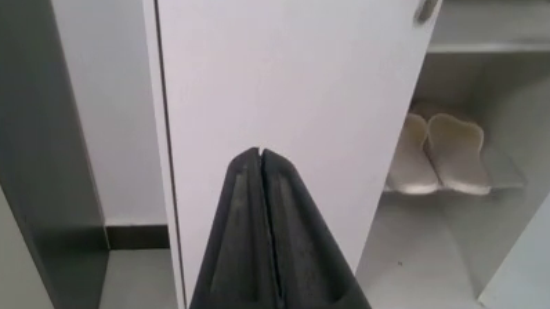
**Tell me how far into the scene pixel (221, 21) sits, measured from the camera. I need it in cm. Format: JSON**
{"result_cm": 39.7}

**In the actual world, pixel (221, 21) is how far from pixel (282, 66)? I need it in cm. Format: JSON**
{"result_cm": 7.2}

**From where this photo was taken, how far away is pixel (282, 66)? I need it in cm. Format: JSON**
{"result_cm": 43.3}

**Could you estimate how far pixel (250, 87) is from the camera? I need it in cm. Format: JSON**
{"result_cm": 44.2}

